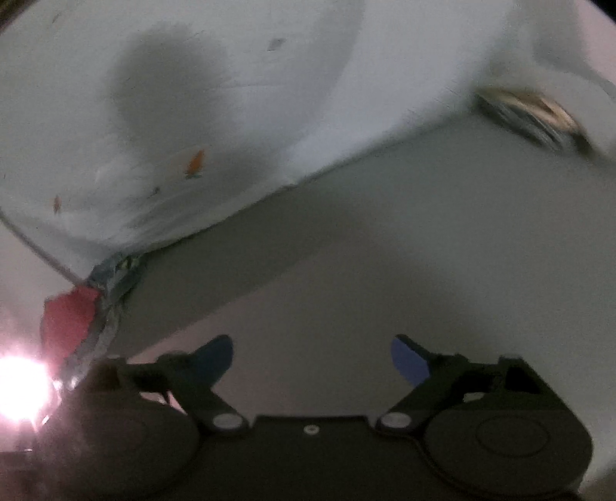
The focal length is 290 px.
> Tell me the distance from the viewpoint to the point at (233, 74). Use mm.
412 millimeters
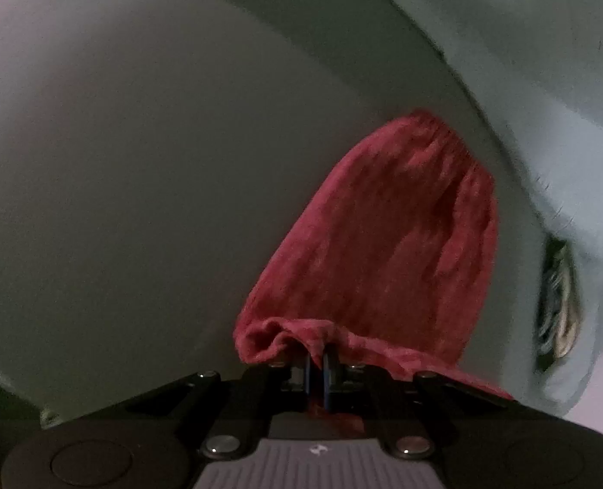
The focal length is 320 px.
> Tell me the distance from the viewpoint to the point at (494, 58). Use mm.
392 millimeters
